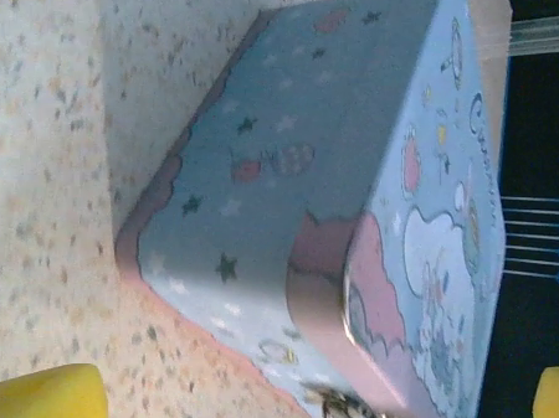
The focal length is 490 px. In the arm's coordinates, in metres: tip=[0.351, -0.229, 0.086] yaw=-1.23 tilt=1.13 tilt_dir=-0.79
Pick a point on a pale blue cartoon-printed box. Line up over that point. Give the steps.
Pale blue cartoon-printed box: pixel (332, 171)
Spot straight below the gripper: (73, 332)
Error right in the picture ≈ 0.029 m
Error up in the picture ≈ 0.043 m
Picture right, in the arm's axes = (cos(yaw), sin(yaw)) = (cos(-1.23), sin(-1.23)) = (0.334, -0.942)
Picture up, in the arm's axes = (-sin(yaw), cos(yaw)) = (0.942, 0.334)
Move = error right × picture right + error up × picture up = 0.029 × (0.334, -0.942) + 0.043 × (0.942, 0.334) = (0.050, -0.013) m
New position = tip + move = (0.351, -0.229) + (0.050, -0.013) = (0.401, -0.242) m
Distance to move = √(0.050² + (-0.013)²) = 0.052 m
Lined up already (within 0.02 m)? 0.052 ≥ 0.02, so no
